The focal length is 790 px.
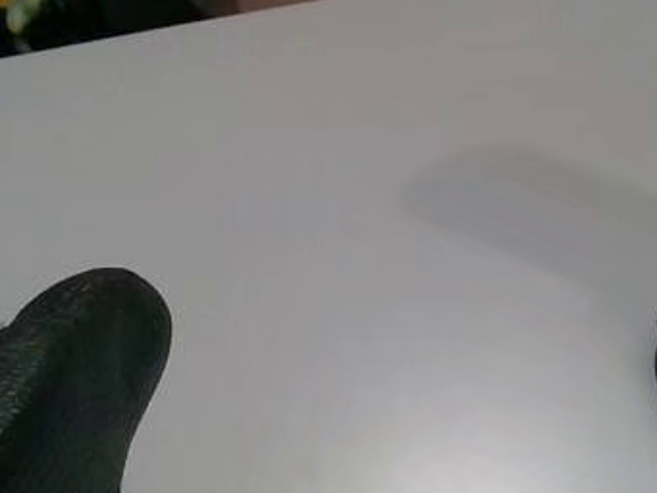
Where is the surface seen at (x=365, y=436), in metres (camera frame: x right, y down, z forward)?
(0.013, 0.063, 0.263)

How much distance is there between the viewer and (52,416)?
7.3 centimetres

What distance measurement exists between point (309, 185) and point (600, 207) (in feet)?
0.47

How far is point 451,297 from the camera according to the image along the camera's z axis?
1.046 feet

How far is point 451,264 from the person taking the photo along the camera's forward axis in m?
0.34

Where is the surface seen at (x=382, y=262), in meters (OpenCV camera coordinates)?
(0.024, 0.007, 0.343)

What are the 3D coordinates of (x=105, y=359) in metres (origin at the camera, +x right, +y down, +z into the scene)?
(-0.024, 0.012, 0.085)

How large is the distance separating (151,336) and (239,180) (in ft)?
1.05

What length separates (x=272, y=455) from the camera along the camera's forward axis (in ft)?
0.85

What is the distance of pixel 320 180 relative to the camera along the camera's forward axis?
0.41m

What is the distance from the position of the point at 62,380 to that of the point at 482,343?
23.5 cm

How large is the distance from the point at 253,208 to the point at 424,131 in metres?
0.11

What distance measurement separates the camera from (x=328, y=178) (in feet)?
1.34

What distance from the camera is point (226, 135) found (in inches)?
18.04

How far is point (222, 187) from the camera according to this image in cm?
41.2

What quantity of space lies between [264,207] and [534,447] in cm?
19.0

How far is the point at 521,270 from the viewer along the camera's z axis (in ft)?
1.08
